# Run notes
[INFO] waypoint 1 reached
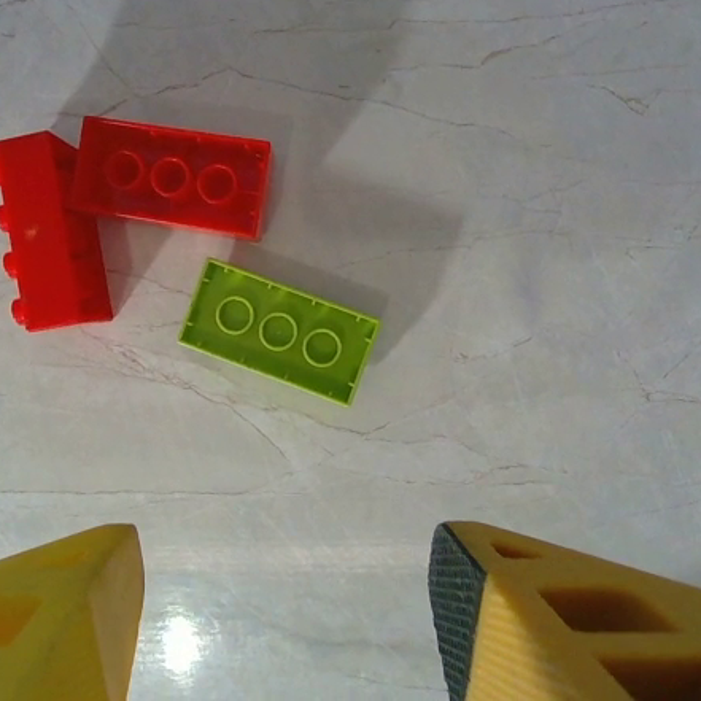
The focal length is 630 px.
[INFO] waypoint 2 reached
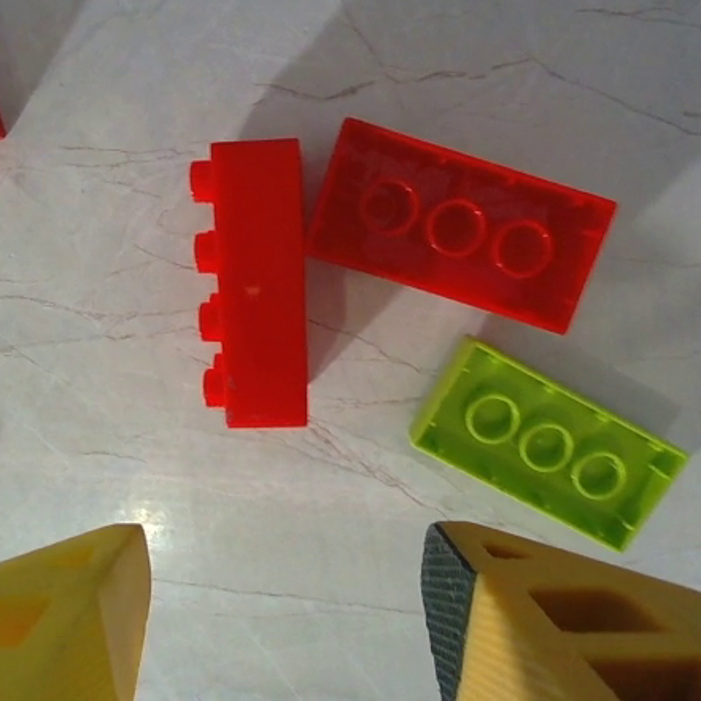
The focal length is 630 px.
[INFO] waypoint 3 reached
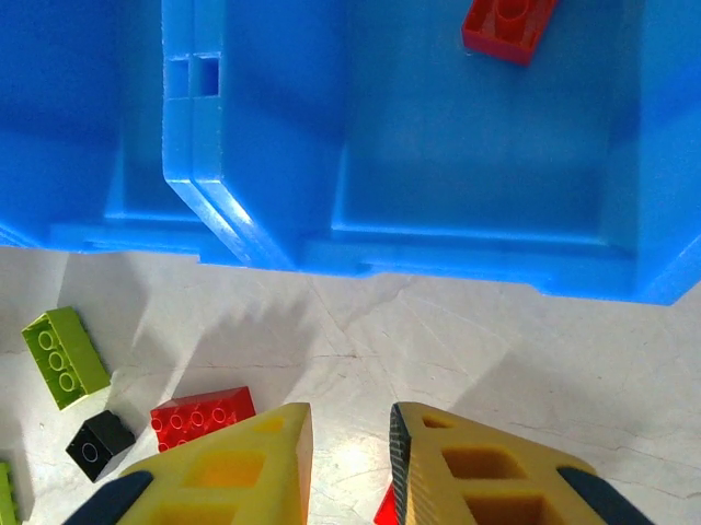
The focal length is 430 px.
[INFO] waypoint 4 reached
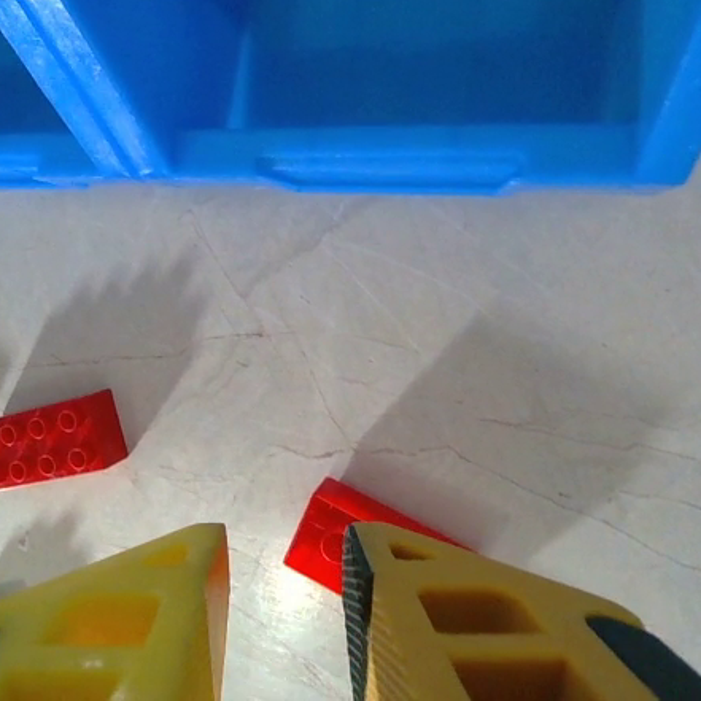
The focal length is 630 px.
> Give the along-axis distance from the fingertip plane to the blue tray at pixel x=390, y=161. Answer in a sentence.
For the fingertips to be even with the blue tray at pixel x=390, y=161, the arm must advance 10.7 cm.
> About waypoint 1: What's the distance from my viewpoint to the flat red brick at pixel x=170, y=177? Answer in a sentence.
The flat red brick at pixel x=170, y=177 has a depth from the camera of 20.8 cm.
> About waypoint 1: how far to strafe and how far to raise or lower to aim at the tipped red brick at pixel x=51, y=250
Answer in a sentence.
To point right at the tipped red brick at pixel x=51, y=250, I need to shift 7.5 cm to the left and 0.4 cm up.
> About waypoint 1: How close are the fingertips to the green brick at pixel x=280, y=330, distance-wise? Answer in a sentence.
The separation between the fingertips and the green brick at pixel x=280, y=330 measures 12.8 cm.
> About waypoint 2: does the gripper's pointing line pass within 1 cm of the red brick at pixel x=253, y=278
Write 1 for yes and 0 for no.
0
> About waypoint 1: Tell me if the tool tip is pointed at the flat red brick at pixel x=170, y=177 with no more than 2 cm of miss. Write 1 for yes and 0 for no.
0
